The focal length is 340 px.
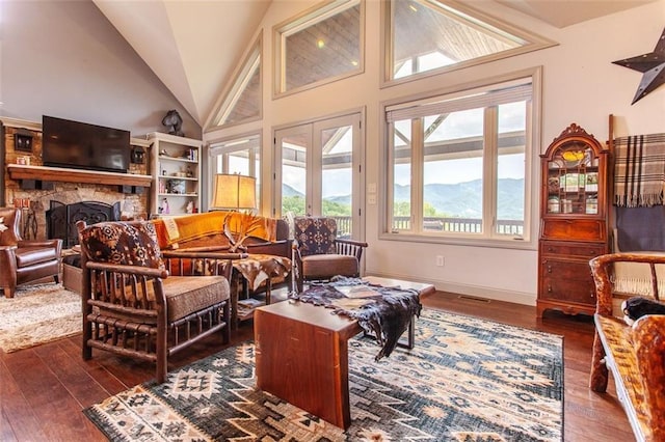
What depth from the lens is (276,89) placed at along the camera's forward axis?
5.51 meters

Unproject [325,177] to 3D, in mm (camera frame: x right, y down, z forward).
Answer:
(-99, -631, 5004)

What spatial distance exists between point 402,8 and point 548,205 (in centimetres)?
299

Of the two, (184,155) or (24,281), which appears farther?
(184,155)

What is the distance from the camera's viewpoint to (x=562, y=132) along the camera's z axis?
3.08 m

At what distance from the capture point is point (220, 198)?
3.38 m

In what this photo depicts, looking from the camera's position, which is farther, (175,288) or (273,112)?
(273,112)

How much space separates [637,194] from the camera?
9.24 ft

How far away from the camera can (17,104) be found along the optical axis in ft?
15.8

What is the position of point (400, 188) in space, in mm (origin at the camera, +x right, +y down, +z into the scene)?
(866, -416, 4352)

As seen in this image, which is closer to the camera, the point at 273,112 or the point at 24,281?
the point at 24,281

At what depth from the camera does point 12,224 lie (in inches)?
153

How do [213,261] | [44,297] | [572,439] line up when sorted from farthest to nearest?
1. [44,297]
2. [213,261]
3. [572,439]

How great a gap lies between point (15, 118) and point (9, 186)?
0.94 m

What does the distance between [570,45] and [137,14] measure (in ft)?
18.3

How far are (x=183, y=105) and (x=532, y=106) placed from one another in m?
5.84

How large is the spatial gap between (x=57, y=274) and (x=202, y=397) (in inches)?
142

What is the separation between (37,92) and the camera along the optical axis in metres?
4.99

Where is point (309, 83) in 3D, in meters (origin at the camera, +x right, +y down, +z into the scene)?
(-0.35, -2.08, 5.16)

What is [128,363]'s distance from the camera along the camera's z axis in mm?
2082

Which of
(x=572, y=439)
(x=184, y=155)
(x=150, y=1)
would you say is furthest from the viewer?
(x=184, y=155)

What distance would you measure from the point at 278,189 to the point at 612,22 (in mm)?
4337

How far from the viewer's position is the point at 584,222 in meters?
2.87
